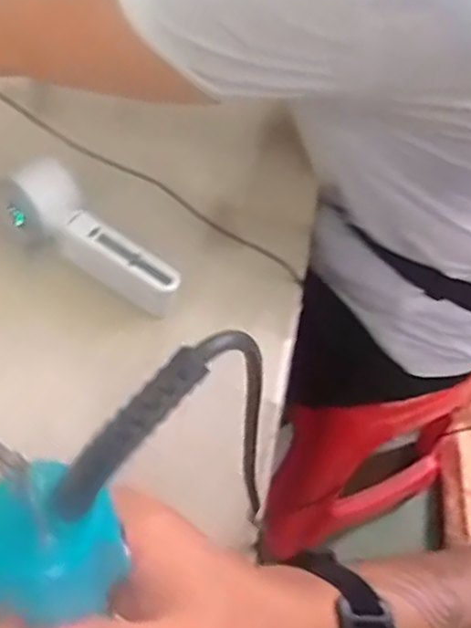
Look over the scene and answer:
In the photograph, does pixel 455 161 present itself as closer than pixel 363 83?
No

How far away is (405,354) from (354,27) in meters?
0.38

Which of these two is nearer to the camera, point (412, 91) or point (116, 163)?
point (412, 91)

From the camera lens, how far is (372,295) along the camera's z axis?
2.301 ft

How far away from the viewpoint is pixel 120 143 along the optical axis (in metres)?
0.56

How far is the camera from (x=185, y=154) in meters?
0.59

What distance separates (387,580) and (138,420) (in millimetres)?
245

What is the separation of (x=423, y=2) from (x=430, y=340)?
0.37 meters

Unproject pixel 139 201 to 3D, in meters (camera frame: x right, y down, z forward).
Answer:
(-0.080, -0.095, 0.553)

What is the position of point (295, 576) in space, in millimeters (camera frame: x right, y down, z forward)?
(27, 124, 354)

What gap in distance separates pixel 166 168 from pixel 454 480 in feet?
2.81

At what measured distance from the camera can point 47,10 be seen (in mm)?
439

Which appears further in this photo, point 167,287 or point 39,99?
point 39,99

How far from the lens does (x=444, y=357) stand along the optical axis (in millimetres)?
720

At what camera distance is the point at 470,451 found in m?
1.24

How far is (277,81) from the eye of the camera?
1.520ft

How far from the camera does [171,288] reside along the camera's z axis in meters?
0.50

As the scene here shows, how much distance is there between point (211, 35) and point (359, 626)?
0.35 metres

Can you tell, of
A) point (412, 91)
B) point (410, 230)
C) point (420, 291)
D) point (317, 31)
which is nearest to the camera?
point (317, 31)

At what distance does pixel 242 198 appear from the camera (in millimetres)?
589

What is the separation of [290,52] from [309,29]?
0.82 inches

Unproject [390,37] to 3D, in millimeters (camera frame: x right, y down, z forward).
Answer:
(98, -178, 432)

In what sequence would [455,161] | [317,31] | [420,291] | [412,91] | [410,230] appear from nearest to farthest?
[317,31]
[412,91]
[455,161]
[410,230]
[420,291]
